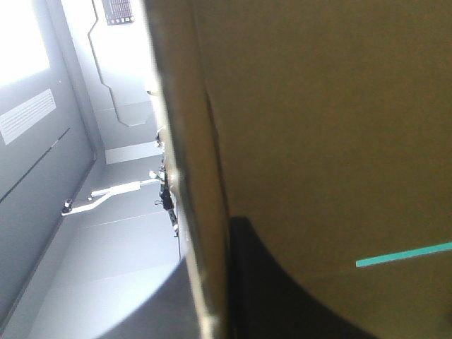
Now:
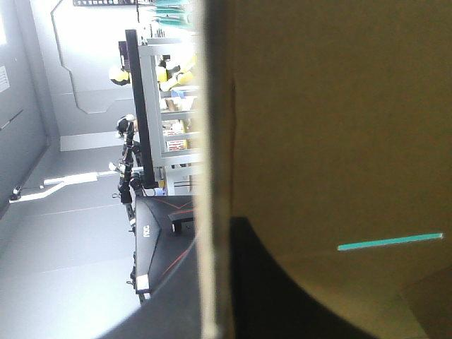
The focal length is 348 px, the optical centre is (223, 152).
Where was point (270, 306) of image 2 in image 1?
on the gripper
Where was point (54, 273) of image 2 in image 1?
[106, 281]
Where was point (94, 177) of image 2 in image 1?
[138, 186]
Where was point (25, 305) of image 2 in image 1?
[82, 312]
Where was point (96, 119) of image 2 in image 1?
[136, 131]
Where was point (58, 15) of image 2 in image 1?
[95, 35]
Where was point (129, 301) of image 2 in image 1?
hidden
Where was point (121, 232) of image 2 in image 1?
[165, 238]
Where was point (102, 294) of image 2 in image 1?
hidden
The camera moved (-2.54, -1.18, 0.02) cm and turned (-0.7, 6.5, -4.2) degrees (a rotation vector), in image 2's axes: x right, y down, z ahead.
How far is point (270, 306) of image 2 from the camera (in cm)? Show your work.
Same point in image 1: it moves with the camera, so can't triangulate
Depth by eye ≈ 6.8 cm
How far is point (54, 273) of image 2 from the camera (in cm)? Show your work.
Same point in image 1: (106, 281)
Lens distortion: small
Corrected for the turn = (106, 281) rotated by (0.7, -6.5, 4.2) degrees = (51, 271)
Disparity in x = 51 − 54 = -3 px, too small to triangulate
Depth by eye ≈ 288.7 cm
